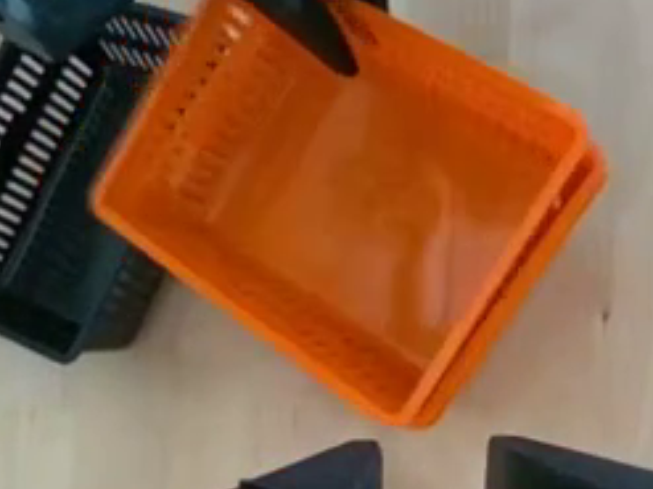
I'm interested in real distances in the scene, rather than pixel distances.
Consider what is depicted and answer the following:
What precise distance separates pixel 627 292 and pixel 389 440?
0.370 ft

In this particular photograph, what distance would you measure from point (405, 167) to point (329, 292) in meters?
0.062

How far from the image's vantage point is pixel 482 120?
344 millimetres

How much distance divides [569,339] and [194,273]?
150 mm

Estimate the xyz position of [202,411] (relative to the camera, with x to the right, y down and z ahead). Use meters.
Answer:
(-0.054, 0.073, 0.372)

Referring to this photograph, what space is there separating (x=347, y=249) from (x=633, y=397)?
13.1 centimetres

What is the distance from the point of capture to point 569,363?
33.6 cm

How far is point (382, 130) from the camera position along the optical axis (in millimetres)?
376

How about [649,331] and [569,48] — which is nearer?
[649,331]

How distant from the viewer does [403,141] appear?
0.372 metres

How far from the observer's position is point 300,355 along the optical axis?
0.294 meters

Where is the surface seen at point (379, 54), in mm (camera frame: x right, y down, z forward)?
(21, -74, 348)

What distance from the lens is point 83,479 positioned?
375 mm

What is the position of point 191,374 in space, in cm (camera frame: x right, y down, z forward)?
(-6.0, 5.8, 38.0)

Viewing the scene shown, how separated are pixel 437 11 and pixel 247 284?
16.5 cm

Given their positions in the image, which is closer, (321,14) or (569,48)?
(321,14)

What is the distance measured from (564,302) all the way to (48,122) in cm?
24.8

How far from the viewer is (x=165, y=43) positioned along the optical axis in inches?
15.81

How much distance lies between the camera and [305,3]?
0.296 meters

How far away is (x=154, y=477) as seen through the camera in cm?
36.6

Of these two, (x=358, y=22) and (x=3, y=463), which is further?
(x=3, y=463)
